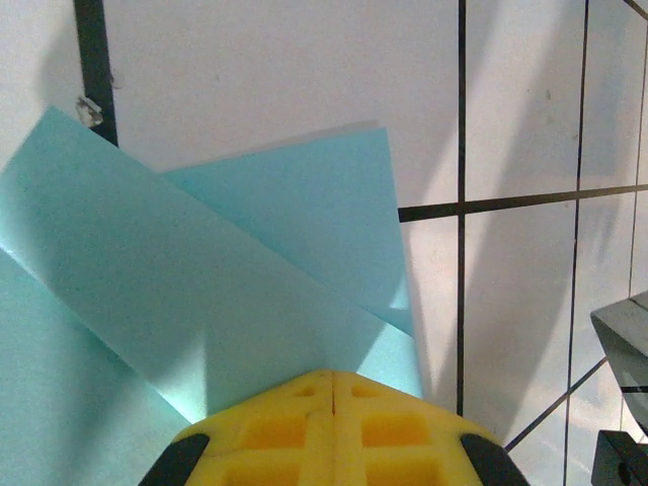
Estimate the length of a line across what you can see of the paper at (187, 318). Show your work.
Physical size ≈ 3.0 cm
Edges: (148, 380), (244, 232)
Apparent size = √((244 - 148)² + (380 - 232)²) = 176 px
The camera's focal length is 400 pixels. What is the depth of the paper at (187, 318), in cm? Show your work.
Distance = focal length × physical size / apparent size = 400 × 3.0 / 176 = 6.8 cm
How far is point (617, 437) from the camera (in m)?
0.138
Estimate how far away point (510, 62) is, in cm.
13.9
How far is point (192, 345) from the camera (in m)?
0.070
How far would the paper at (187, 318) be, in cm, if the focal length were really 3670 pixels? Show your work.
Distance = focal length × physical size / apparent size = 3670 × 3.0 / 176 = 62.6 cm
